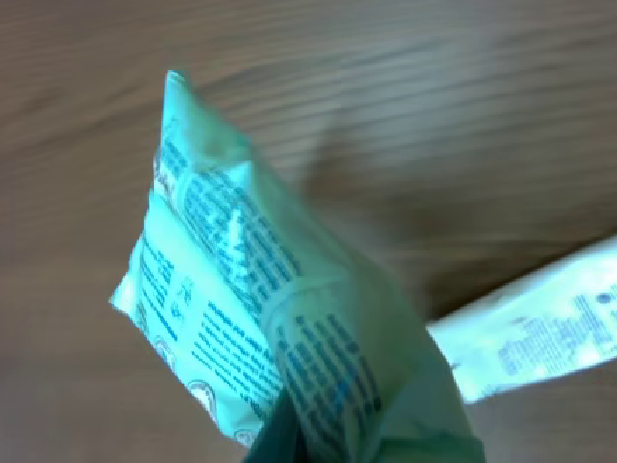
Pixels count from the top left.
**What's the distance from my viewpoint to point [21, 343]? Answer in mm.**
377 mm

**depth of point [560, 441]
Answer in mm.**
296 mm

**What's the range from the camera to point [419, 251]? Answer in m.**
0.296 m

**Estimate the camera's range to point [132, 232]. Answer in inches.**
13.3 in

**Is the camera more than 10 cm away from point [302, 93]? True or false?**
true

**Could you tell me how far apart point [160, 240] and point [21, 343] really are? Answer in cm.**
34.3 cm

